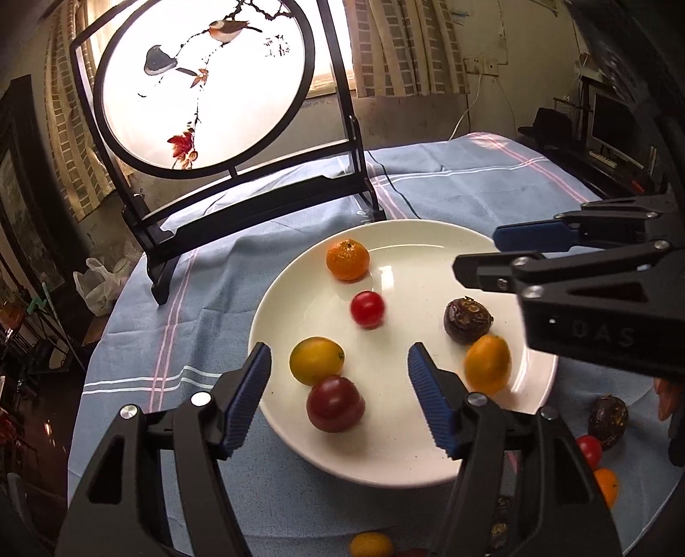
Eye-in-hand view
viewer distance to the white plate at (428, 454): 14 centimetres
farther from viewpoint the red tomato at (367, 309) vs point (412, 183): point (412, 183)
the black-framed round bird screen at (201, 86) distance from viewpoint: 22 centimetres
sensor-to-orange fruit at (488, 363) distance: 14 centimetres
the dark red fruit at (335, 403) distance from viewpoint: 15 centimetres
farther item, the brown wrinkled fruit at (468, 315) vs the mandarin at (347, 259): the mandarin
